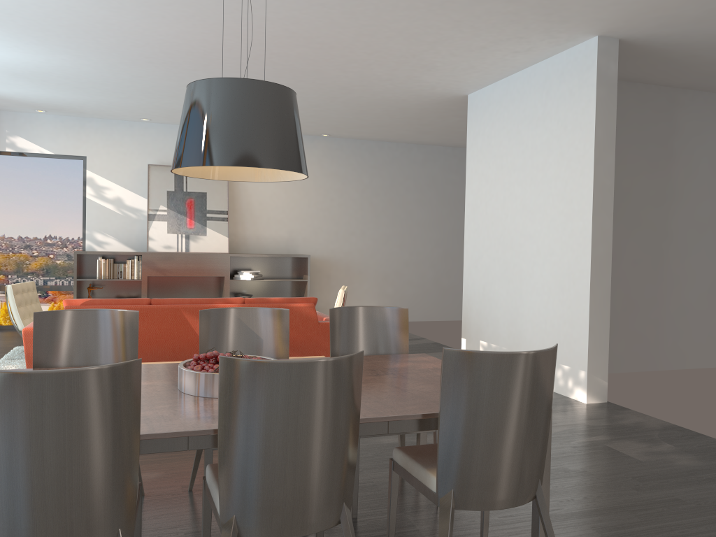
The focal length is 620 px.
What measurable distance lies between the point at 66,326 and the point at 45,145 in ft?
23.2

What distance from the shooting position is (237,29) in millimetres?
5293

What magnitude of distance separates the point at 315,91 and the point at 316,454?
19.9 ft

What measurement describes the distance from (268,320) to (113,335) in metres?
0.79

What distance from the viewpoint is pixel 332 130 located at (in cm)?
983

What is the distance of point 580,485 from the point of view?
11.4ft

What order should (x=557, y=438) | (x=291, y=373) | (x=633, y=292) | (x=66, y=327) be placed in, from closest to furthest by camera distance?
(x=291, y=373), (x=66, y=327), (x=557, y=438), (x=633, y=292)

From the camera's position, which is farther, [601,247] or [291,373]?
[601,247]

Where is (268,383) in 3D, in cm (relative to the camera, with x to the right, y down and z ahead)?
(-27, 36, 186)

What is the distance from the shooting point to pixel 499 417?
2.13m

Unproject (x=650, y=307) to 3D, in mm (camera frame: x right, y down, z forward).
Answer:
(3234, 489, 6853)

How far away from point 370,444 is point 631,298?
400 cm

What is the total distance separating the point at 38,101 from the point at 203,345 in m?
6.57

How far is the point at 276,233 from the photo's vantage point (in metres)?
10.2

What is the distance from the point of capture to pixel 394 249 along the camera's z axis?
35.8 feet

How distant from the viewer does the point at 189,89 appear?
8.05 ft

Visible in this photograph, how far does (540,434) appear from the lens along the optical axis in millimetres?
2236

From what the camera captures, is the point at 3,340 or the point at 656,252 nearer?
the point at 656,252

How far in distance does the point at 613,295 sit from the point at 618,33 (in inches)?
109

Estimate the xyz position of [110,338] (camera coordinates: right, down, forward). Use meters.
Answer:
(-1.25, 0.38, 3.14)

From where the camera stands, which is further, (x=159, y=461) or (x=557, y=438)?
(x=557, y=438)

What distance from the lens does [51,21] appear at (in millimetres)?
5202

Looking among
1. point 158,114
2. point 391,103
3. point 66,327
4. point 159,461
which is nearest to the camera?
point 66,327
